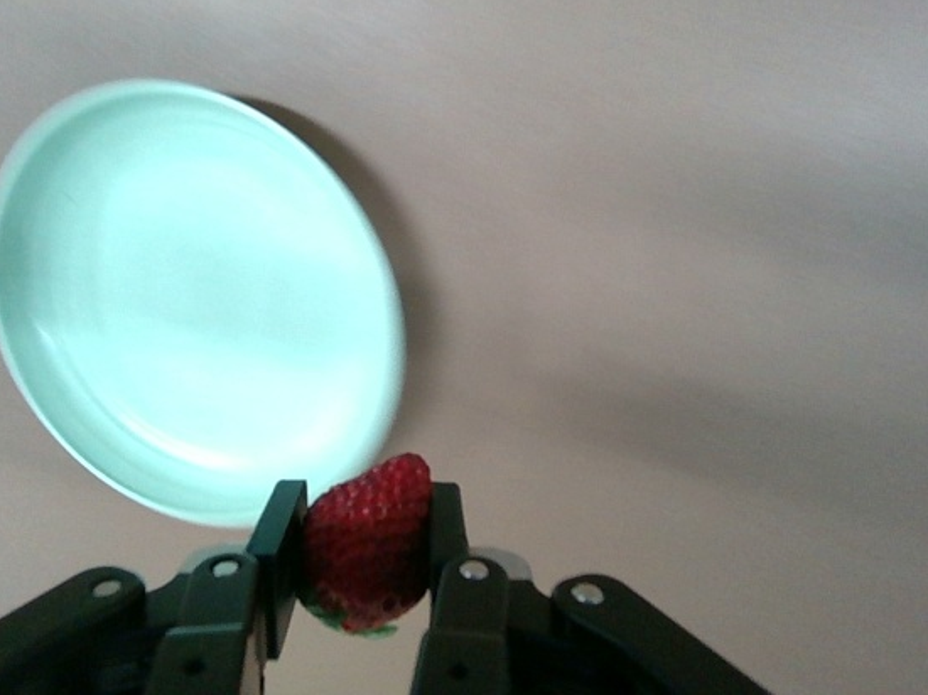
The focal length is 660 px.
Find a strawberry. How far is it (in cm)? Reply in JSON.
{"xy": [365, 527], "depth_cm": 13.6}
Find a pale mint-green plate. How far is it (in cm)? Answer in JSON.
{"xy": [193, 302], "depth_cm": 30.5}
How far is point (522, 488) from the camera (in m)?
0.30
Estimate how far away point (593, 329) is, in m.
0.27
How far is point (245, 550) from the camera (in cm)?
12.7
